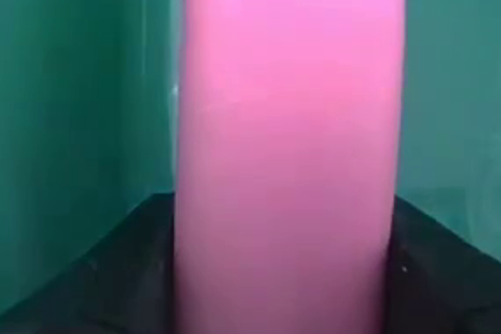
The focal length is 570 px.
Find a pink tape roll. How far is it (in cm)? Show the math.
Pixel: (290, 21)
Endpoints: (180, 104), (399, 113)
Apparent size = sqrt((399 - 180)^2 + (113 - 104)^2) = 219 px
True size: about 3.0 cm
Depth = focal length * true size / apparent size = 570 * 3.0 / 219 = 7.8 cm
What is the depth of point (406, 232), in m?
0.083
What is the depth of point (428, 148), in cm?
15.3
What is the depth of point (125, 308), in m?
0.061
